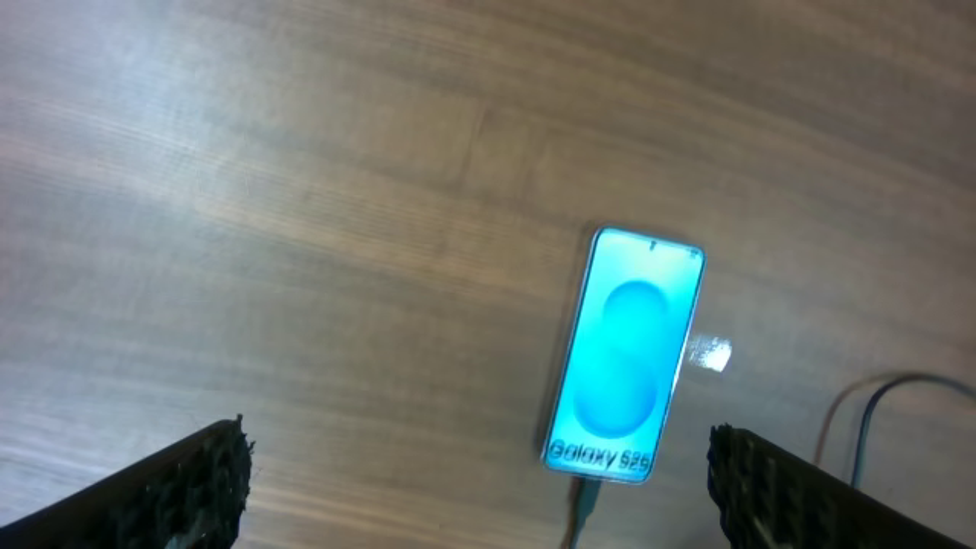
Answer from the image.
Question: How far is the fingertip position from the phone near column 645, row 269, in cm?
Answer: 21.5 cm

